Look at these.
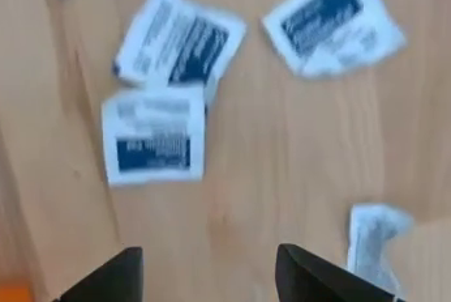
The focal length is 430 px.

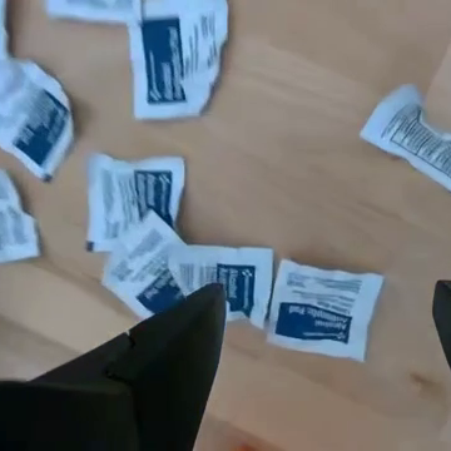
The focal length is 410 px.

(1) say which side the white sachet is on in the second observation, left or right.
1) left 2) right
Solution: 2
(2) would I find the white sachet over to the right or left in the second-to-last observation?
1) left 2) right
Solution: 2
